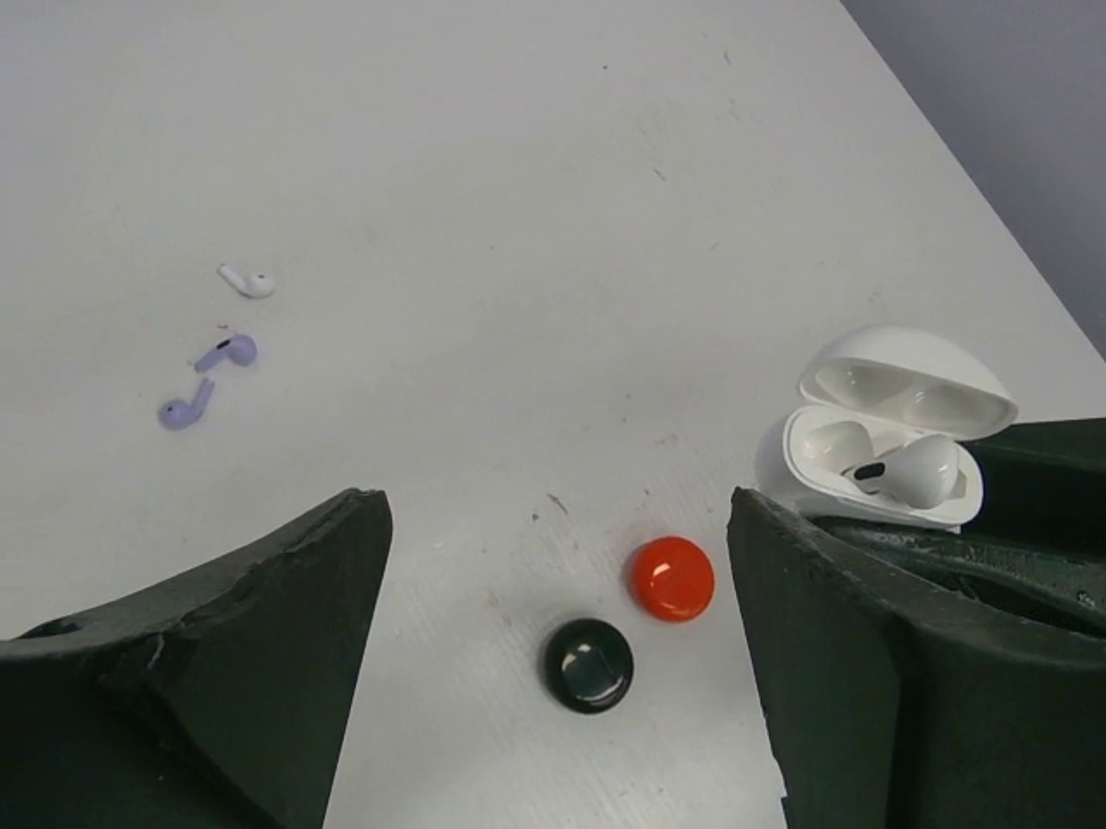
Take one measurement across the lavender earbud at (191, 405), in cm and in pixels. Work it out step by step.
True size ≈ 2.9 cm
Endpoints: (162, 424), (211, 393)
Size in the image = √((211 - 162)² + (424 - 393)²) = 58 px
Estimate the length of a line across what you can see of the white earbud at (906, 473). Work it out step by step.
True size ≈ 1.3 cm
Endpoints: (897, 451), (921, 509)
Size in the image = √((921 - 897)² + (509 - 451)²) = 63 px
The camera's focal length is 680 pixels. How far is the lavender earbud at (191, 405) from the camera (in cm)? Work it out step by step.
Distance from the camera = focal length × true size / size in the image = 680 × 2.9 / 58 = 34.0 cm
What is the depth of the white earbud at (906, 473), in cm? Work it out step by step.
Distance from the camera = focal length × true size / size in the image = 680 × 1.3 / 63 = 14.0 cm
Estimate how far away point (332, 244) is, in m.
0.417
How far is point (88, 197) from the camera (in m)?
0.388
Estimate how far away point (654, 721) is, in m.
0.374
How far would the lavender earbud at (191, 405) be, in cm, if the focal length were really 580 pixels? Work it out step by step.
Distance from the camera = focal length × true size / size in the image = 580 × 2.9 / 58 = 29.0 cm
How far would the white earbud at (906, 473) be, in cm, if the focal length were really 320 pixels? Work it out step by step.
Distance from the camera = focal length × true size / size in the image = 320 × 1.3 / 63 = 6.6 cm
